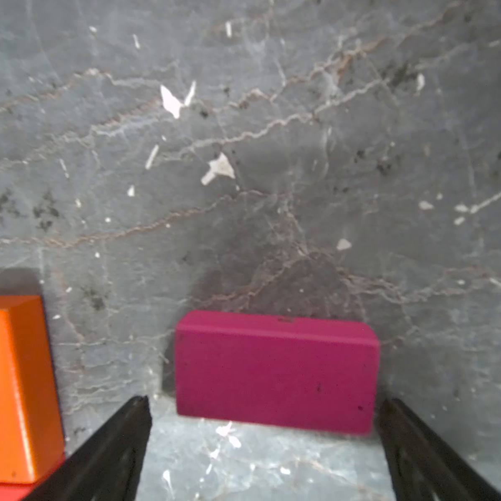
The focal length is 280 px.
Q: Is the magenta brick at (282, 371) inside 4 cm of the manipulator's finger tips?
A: Yes.
